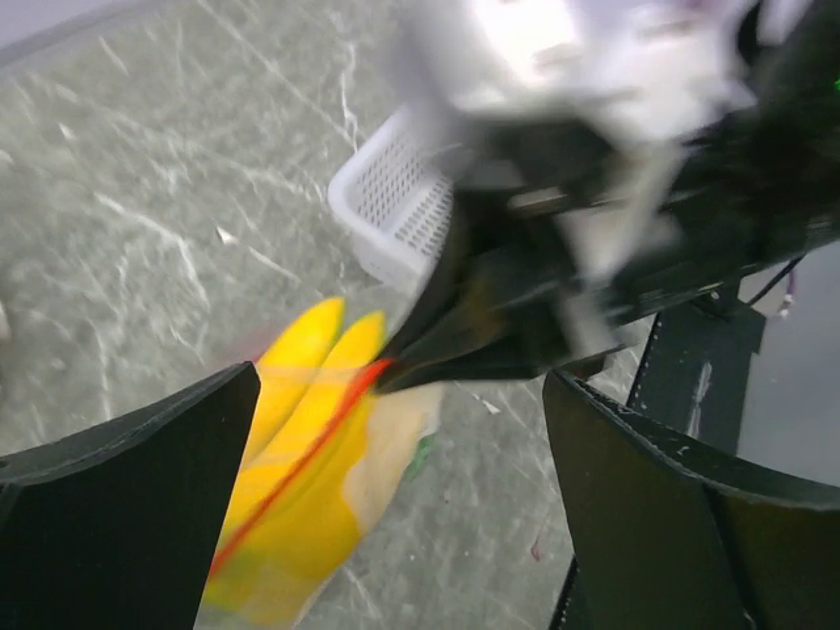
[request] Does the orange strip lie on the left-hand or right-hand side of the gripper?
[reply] left
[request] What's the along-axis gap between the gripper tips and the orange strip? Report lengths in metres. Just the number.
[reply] 0.044
